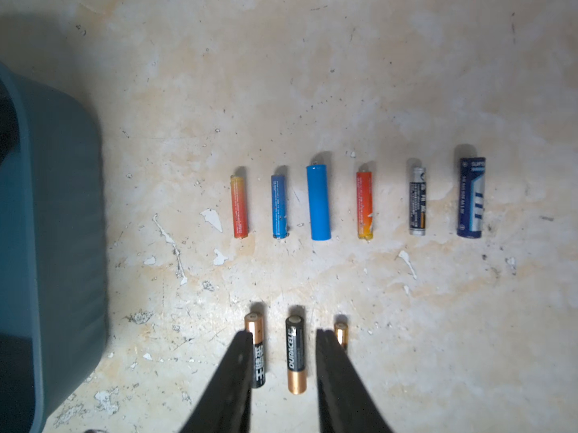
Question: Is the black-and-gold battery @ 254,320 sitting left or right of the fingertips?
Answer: left

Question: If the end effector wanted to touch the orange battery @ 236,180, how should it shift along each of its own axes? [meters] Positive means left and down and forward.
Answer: (0.027, -0.009, 0.114)

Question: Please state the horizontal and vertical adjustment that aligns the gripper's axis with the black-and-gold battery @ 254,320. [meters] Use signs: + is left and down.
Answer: (0.013, 0.077)

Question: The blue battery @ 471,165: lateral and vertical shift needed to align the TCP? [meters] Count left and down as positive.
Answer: (-0.122, -0.028)

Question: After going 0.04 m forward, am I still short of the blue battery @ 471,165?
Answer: Yep

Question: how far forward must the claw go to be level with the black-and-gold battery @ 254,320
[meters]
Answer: 0.074

